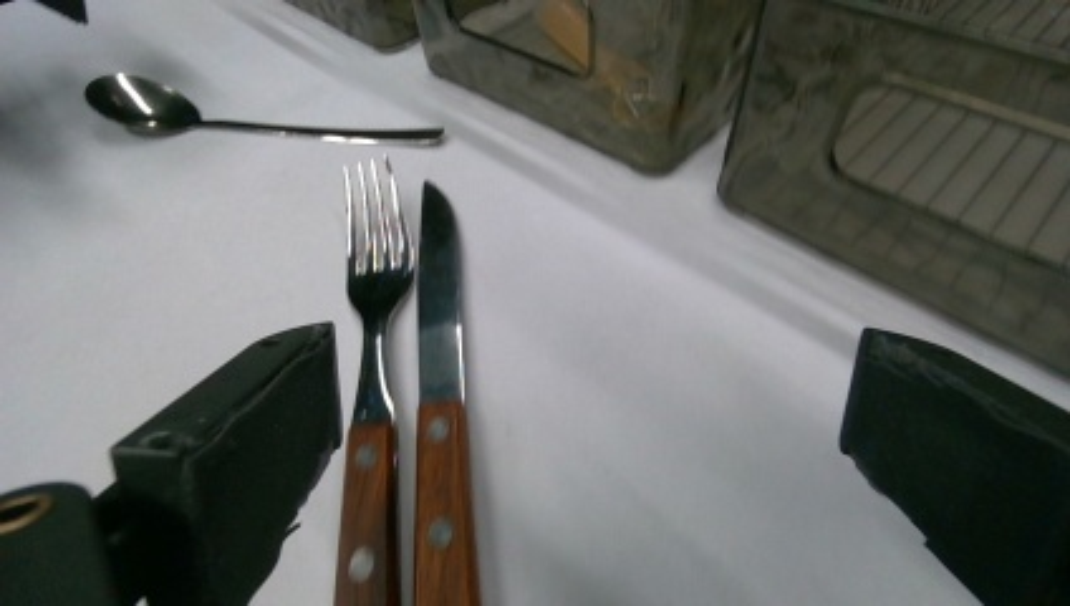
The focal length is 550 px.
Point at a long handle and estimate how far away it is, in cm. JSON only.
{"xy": [447, 574], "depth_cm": 12.2}
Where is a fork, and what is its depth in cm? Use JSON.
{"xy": [379, 258], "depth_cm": 19.9}
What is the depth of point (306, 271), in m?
0.201
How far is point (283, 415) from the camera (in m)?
0.071
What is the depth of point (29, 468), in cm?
16.0
